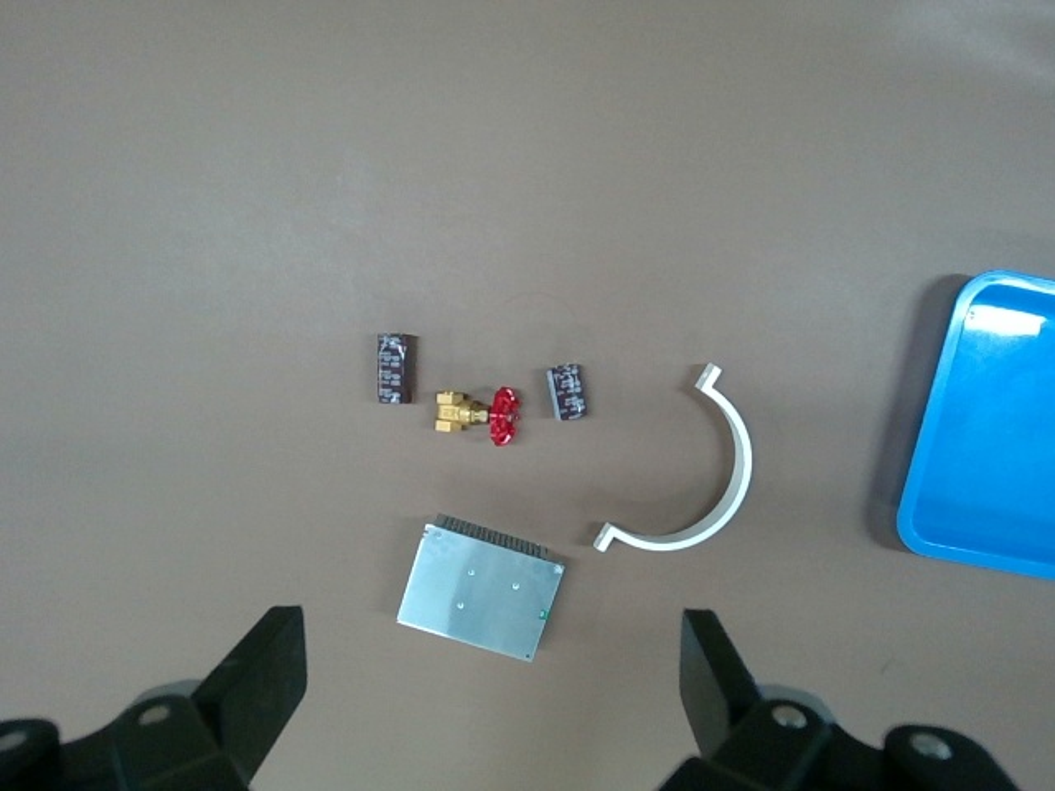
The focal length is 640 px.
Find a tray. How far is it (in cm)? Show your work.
Pixel: (976, 506)
Edges: (975, 277), (975, 564)
Size in the image = 564 - 277 = 287 px
Actual size ~ 26.1 cm
Depth = focal length * actual size / size in the image = 640 * 26.1 / 287 = 58.2 cm
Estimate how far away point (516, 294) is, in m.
0.580
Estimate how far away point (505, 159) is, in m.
0.565
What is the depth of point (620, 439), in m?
0.597
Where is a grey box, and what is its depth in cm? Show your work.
Pixel: (482, 589)
Edges: (414, 566), (551, 609)
Size in the image = sqrt((551 - 414)**2 + (609 - 566)**2) = 144 px
Actual size ~ 12.9 cm
Depth = focal length * actual size / size in the image = 640 * 12.9 / 144 = 57.3 cm
